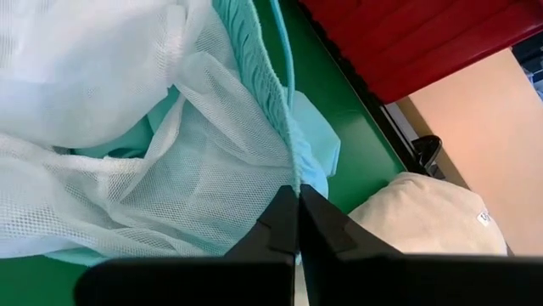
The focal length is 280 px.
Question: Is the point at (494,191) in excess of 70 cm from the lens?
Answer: no

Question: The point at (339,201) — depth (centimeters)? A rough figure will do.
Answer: 33

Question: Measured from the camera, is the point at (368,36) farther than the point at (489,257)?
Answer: yes

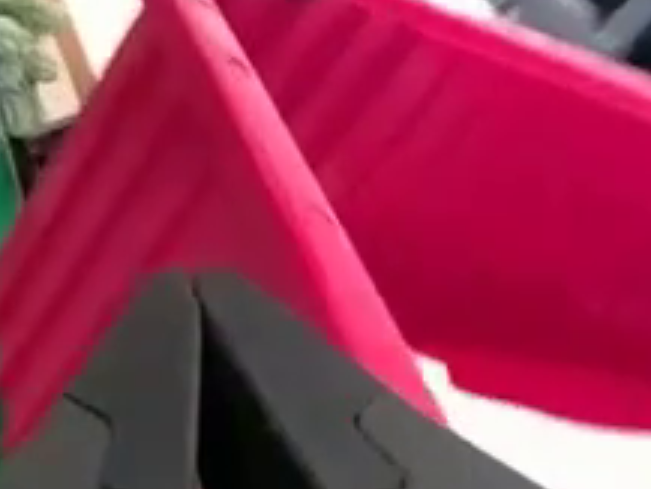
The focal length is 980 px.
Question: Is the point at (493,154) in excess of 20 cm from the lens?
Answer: yes

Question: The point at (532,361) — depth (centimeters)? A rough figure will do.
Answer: 66

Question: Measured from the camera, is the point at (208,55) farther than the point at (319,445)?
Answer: yes

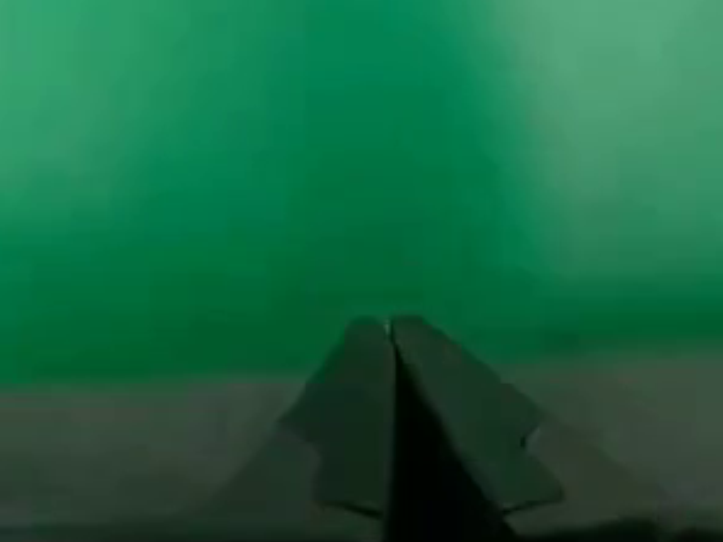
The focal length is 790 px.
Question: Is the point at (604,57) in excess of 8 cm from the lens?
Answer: yes

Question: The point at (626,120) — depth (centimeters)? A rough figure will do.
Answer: 12

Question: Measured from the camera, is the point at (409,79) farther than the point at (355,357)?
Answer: yes

